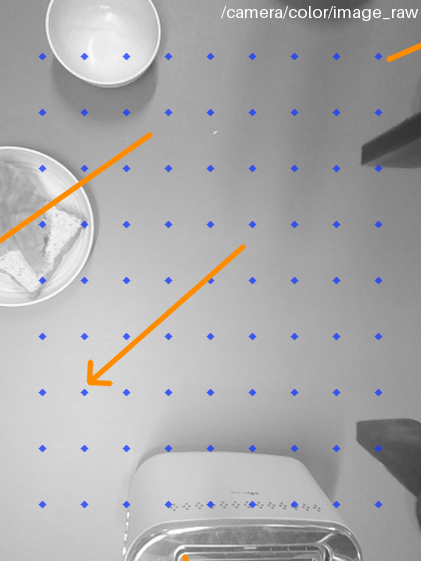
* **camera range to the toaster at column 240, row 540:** 0.435 m.
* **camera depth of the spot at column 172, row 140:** 0.573 m.
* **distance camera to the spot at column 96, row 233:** 0.569 m.
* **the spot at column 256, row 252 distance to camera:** 0.596 m.
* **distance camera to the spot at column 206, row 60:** 0.571 m.
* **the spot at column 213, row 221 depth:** 0.586 m.
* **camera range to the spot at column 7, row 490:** 0.576 m.
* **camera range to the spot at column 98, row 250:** 0.571 m.
